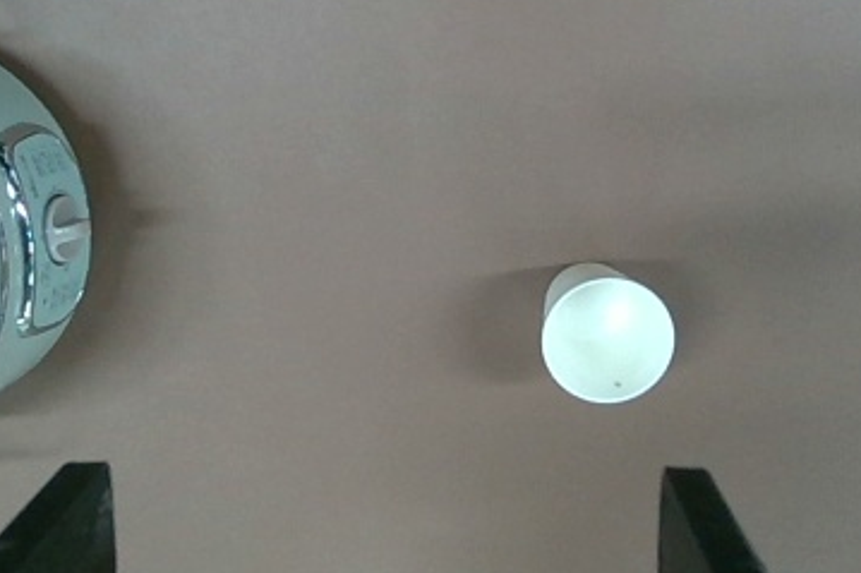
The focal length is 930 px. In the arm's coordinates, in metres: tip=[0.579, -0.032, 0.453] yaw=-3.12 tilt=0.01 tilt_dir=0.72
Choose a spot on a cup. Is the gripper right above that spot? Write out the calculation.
Cup: pixel (610, 334)
Spot straight below the gripper: (435, 194)
Gap right in the picture: about 0.102 m
Gap up in the picture: about -0.075 m
Picture right, in the arm's axes = (cos(yaw), sin(yaw)) = (cos(-3.12), sin(-3.12)) = (-1.000, -0.022)
Picture up, in the arm's axes = (-sin(yaw), cos(yaw)) = (0.022, -1.000)
Move = gap right * picture right + gap up * picture up = 0.102 * (-1.000, -0.022) + (-0.075) * (0.022, -1.000) = (-0.104, 0.073) m
Target = tip + move = (0.579, -0.032) + (-0.104, 0.073) = (0.475, 0.041) m
Length of the move = sqrt((-0.104)^2 + 0.073^2) = 0.127 m
Lined up (within 0.02 m)? 0.127 >= 0.02, so no
